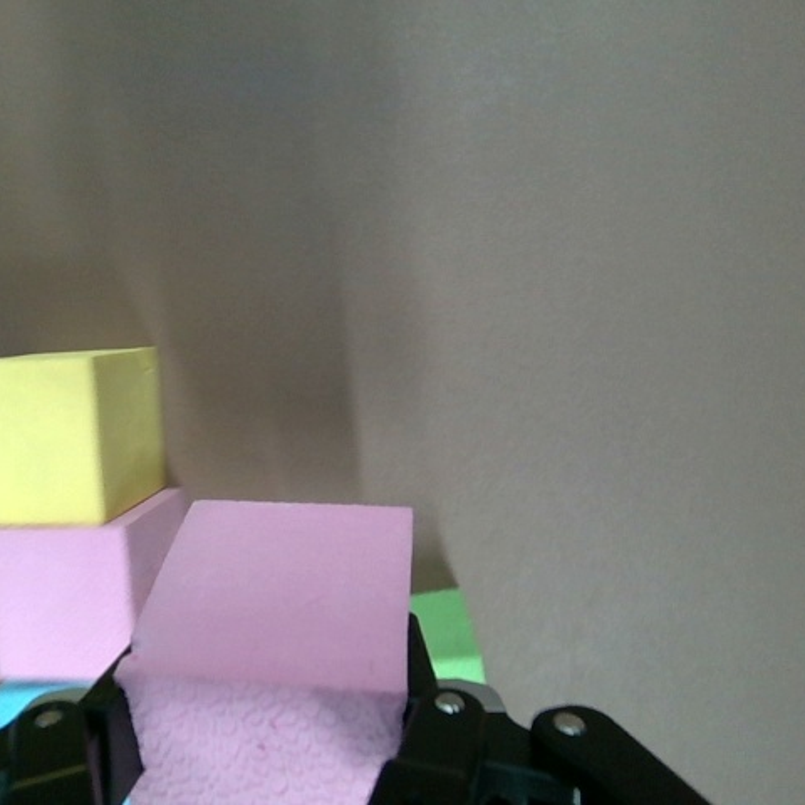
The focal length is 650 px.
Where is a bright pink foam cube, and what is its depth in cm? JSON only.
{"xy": [275, 594], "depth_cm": 14.0}
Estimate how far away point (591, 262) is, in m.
0.26
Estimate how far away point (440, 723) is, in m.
0.11
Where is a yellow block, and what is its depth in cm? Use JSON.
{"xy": [56, 435], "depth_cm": 23.7}
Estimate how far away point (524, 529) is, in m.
0.27
